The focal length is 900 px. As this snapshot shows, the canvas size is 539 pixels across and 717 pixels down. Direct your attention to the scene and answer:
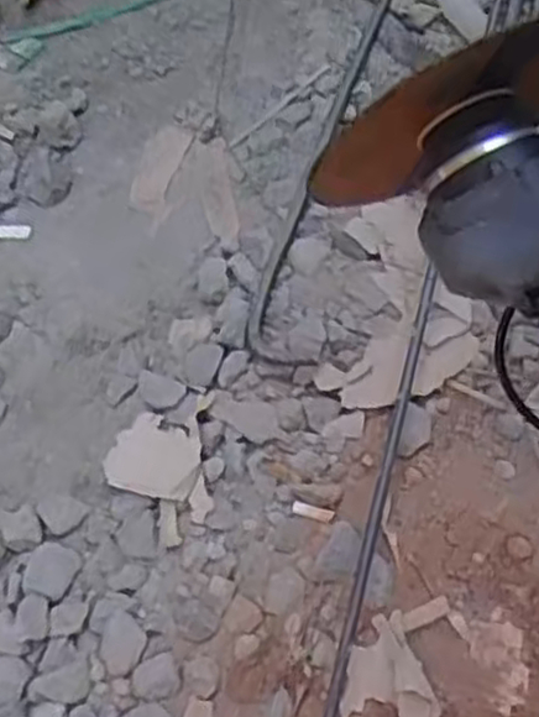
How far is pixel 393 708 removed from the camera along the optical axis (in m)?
0.531

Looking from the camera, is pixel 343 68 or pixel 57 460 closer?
pixel 57 460

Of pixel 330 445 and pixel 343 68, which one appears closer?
pixel 330 445

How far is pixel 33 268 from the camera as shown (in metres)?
0.673

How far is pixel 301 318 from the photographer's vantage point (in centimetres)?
64.4

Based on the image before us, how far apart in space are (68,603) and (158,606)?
5.6 centimetres

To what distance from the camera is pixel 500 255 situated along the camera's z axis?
236mm

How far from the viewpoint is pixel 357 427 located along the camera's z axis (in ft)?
1.965

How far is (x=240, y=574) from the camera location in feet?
1.909

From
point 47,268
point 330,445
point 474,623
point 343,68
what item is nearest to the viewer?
point 474,623

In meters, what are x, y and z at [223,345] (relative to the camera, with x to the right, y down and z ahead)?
(-0.031, -0.009, 0.634)

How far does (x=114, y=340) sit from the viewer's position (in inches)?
25.61

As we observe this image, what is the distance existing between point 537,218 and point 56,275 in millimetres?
495

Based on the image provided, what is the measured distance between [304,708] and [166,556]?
0.426 feet

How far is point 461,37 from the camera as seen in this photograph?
73.7 centimetres

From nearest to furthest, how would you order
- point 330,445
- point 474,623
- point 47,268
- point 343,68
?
1. point 474,623
2. point 330,445
3. point 47,268
4. point 343,68

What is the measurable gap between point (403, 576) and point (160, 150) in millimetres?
374

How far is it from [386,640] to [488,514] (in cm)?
10.3

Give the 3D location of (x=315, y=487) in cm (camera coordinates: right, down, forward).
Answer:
(3.1, 8.4, 58.4)

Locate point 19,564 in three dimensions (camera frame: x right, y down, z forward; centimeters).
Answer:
(-15.7, 13.1, 59.0)

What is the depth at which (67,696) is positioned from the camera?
0.560m

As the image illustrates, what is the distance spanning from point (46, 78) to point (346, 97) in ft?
0.804

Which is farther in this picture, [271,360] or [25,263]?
[25,263]
